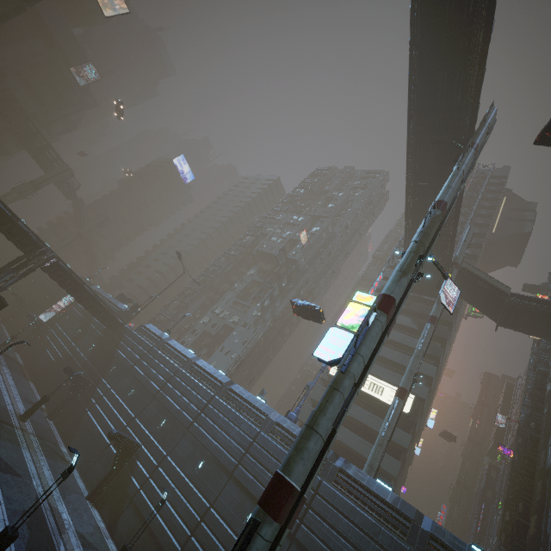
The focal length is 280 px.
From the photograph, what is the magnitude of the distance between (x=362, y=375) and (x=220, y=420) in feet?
57.6

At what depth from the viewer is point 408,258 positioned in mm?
15117

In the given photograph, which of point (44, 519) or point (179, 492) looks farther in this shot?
point (179, 492)

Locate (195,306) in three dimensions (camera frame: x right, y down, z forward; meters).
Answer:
(-16.99, 6.45, 58.16)

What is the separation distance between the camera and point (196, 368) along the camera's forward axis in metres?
30.2

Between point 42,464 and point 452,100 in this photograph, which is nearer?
point 42,464

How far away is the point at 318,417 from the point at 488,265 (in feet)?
203

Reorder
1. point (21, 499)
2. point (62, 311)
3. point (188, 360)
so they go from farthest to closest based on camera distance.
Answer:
point (62, 311) → point (188, 360) → point (21, 499)

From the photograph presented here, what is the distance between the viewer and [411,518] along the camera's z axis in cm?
1722

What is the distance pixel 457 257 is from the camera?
3416 centimetres

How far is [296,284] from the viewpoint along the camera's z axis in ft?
183

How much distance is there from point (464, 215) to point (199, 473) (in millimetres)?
60125

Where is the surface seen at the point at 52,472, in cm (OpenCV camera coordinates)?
(-1783, 1577, 2208)

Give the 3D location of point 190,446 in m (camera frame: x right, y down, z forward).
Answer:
(-7.38, 14.87, 23.97)

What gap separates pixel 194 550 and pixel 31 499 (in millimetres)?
11059

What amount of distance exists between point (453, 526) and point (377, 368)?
1617 inches

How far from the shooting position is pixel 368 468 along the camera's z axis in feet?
70.2

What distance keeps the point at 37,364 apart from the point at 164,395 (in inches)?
924

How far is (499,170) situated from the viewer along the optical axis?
6022 centimetres

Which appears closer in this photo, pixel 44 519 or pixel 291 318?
pixel 44 519

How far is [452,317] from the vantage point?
38250 mm

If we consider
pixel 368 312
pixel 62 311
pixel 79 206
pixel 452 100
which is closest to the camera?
pixel 368 312

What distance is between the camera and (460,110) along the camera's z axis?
2467cm
